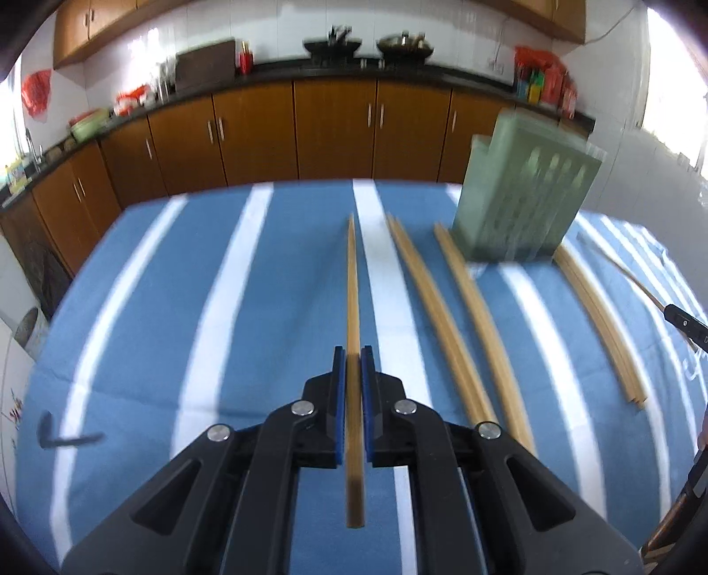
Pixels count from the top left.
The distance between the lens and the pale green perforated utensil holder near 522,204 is 19.9 cm.
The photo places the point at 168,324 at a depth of 18.2 cm.
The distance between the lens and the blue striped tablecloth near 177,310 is 19.2 cm.
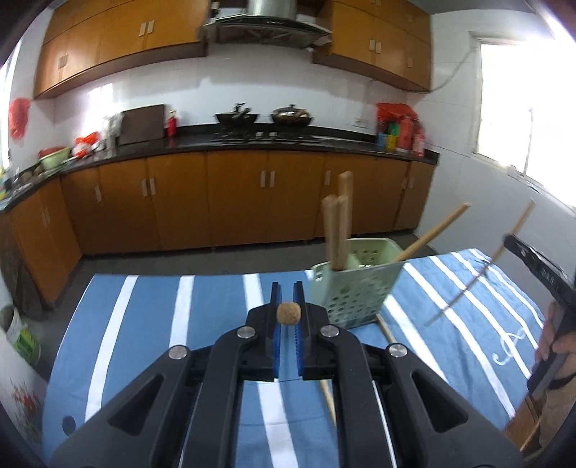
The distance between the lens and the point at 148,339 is 27.8 cm.
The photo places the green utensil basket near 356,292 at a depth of 29.4 cm.
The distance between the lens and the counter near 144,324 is 30.0 cm.
